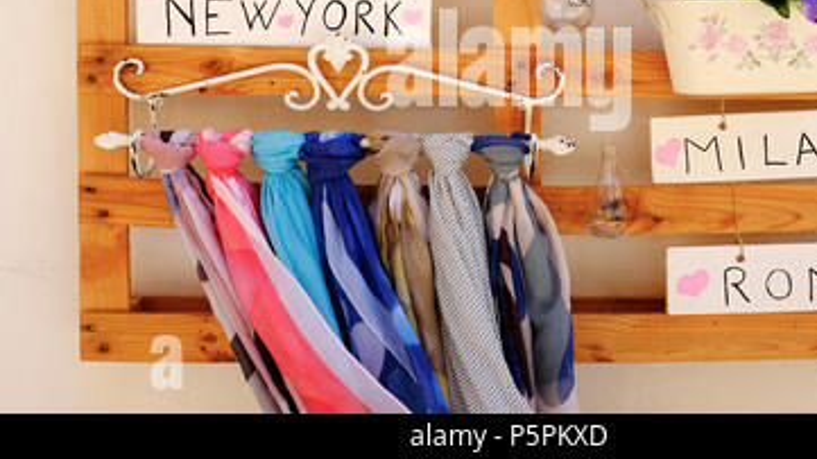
[request] What does the decorative metal hanger measure lengthwise? Round it.
[reply] 0.6 metres
[request] From the white flower pot @ x=761, y=46, how far is the decorative metal hanger @ x=345, y=96? Round it.
[reply] 0.6 metres
[request] What's the camera's distance to the hanging fabric scarf @ x=281, y=295? Round it.
[reply] 1.6 metres
